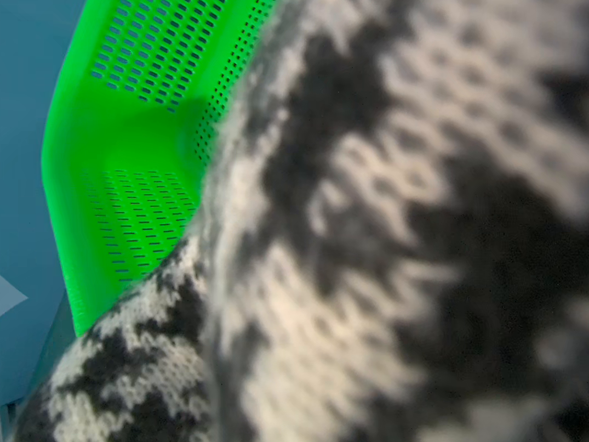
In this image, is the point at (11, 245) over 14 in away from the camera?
yes
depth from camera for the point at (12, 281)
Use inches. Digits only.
19.7
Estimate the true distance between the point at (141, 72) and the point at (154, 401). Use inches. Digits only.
12.3
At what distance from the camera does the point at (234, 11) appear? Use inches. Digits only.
12.5
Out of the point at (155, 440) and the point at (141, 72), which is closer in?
point at (155, 440)
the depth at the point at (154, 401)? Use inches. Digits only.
2.9
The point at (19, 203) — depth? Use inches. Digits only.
18.1
